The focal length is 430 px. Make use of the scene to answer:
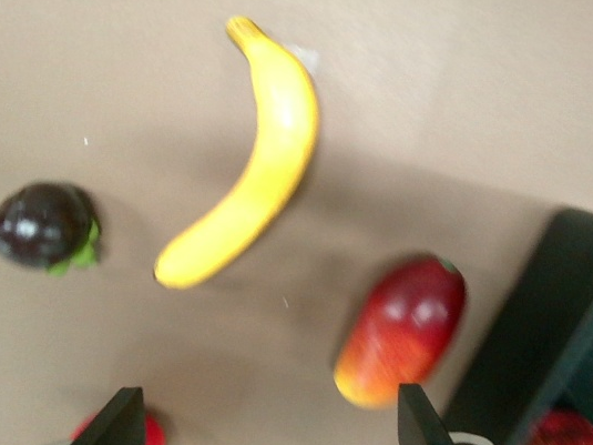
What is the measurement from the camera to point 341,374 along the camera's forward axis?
0.302m

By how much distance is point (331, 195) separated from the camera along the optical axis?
0.305 meters

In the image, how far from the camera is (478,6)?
0.265 metres

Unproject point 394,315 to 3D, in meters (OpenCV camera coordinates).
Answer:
(0.061, 0.059, 0.268)

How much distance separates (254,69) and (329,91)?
52 millimetres

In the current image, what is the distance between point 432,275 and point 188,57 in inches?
8.49

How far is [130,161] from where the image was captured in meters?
0.315

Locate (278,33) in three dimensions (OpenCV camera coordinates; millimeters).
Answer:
(-12, -123, 282)

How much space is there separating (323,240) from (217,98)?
0.124m

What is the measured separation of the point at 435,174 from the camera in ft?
0.963

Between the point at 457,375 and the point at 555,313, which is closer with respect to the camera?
the point at 555,313

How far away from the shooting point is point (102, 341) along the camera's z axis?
0.358m

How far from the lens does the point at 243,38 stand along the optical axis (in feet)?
0.883

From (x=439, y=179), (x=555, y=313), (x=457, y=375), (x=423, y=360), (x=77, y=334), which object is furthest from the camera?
(x=77, y=334)

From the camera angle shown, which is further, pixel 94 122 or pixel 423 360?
pixel 94 122

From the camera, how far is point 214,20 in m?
0.284

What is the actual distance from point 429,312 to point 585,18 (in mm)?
202
